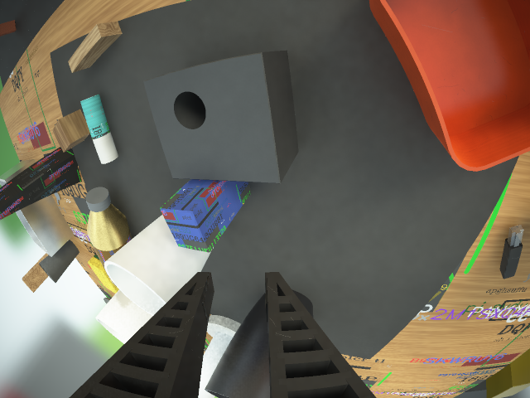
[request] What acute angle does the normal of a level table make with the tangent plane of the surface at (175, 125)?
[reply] 89 degrees
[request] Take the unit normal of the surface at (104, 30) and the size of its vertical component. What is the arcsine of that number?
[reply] 0 degrees
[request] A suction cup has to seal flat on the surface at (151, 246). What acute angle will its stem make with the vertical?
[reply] 84 degrees
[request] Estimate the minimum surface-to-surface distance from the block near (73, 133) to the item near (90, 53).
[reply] 6.0 centimetres
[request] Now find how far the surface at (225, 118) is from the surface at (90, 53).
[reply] 15.7 centimetres
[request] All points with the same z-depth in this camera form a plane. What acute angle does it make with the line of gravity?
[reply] 49 degrees
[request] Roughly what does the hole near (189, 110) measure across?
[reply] 2.2 centimetres
